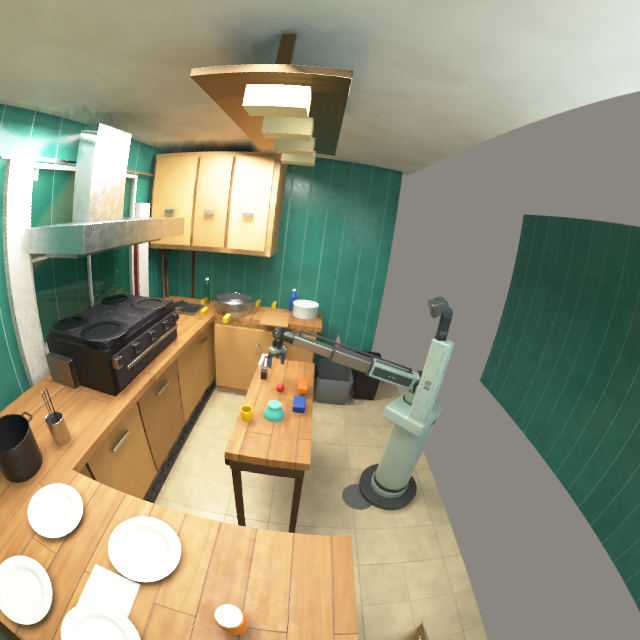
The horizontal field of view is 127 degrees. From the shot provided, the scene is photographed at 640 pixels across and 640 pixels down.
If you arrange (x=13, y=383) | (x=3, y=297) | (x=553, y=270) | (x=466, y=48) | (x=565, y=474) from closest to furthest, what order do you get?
1. (x=466, y=48)
2. (x=3, y=297)
3. (x=13, y=383)
4. (x=565, y=474)
5. (x=553, y=270)

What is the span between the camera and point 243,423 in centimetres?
140.6

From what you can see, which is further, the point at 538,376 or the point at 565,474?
the point at 538,376

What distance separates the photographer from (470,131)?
1219 mm

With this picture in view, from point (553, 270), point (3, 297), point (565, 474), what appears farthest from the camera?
point (553, 270)

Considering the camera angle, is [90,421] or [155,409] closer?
[90,421]

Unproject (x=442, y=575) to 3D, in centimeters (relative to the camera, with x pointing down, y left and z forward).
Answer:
(166.6, -79.9, 124.5)

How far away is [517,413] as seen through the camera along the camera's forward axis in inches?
114.95

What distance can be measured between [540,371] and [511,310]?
1025 mm

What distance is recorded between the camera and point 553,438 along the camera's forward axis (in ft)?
7.232

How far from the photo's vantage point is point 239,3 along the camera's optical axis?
45.2 centimetres

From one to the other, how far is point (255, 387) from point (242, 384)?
4.211 ft

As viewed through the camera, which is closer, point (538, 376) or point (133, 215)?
point (133, 215)

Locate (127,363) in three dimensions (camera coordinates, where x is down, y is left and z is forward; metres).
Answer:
(0.246, 1.090, 1.379)

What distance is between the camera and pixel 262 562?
681 millimetres

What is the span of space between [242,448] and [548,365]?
10.533ft

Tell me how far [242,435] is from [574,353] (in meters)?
3.113

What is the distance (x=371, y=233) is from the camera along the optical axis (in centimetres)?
293.2

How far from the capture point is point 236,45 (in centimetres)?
69.9

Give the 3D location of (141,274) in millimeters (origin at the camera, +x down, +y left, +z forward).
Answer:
(-439, 1722, 2408)

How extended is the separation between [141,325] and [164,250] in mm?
1777

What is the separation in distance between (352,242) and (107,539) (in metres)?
3.034

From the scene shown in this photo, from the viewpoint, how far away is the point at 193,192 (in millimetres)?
2299
